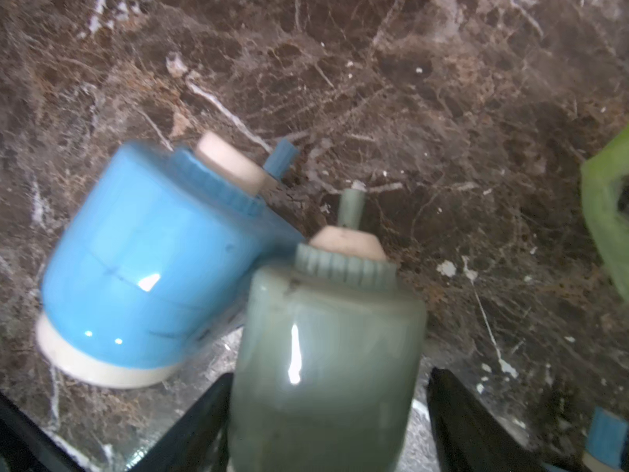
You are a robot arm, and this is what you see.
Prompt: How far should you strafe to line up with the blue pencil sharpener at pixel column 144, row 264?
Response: 2.1 inches to the left, more or less.

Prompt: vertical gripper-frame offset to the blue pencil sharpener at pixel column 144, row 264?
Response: About 1.9 inches up.

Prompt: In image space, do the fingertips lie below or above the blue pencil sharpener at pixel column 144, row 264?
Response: In the image, the fingertips are below the blue pencil sharpener at pixel column 144, row 264.

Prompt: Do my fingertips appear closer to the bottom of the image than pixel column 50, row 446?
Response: No.

